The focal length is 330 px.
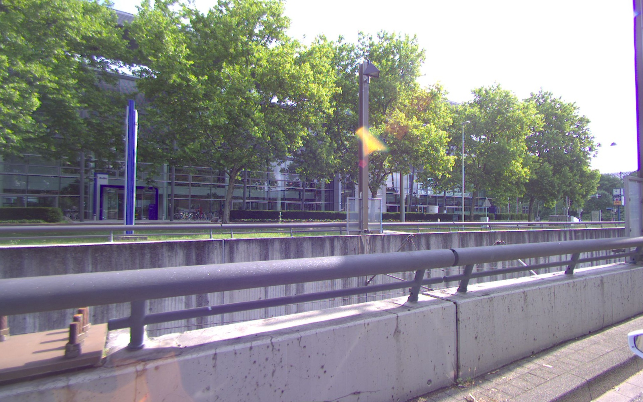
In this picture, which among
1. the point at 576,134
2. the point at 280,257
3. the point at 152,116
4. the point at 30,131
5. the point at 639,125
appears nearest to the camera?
the point at 639,125

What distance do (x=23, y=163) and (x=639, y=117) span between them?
5170cm

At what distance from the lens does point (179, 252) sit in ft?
28.8

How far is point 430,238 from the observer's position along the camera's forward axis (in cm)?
1366

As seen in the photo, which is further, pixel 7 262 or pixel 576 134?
pixel 576 134

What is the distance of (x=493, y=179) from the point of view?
40.2 meters

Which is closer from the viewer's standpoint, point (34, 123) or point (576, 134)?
point (34, 123)

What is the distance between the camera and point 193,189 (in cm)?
4798

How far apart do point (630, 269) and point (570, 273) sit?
1888 cm

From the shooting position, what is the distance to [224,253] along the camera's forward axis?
934 cm

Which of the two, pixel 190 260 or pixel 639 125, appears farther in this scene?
pixel 190 260

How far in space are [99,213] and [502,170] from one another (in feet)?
141

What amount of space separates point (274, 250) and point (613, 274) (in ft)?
26.0

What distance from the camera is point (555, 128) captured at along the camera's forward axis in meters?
38.6

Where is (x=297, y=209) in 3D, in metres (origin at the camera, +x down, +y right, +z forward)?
(0.63, -2.80, 35.50)

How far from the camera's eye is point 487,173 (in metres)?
37.4

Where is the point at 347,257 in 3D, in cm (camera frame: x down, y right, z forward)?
(182, 82, 1150)

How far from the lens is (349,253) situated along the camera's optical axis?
1161 cm

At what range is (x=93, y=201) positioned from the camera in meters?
38.2

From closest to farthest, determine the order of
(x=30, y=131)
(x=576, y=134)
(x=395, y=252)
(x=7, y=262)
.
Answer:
(x=7, y=262)
(x=395, y=252)
(x=30, y=131)
(x=576, y=134)

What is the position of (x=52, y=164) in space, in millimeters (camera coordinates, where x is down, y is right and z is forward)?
(-3950, -28661, 34824)

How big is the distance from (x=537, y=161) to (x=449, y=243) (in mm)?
34871

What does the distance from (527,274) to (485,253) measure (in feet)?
12.6
